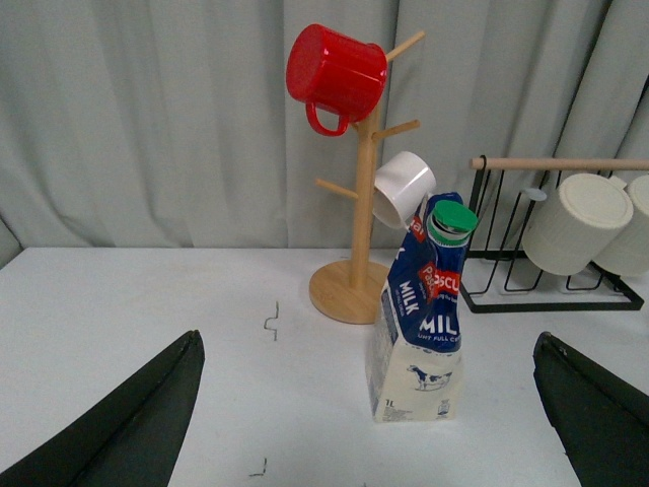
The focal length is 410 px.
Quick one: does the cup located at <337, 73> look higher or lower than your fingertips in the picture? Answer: higher
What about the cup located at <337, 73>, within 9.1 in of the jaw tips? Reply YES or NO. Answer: NO
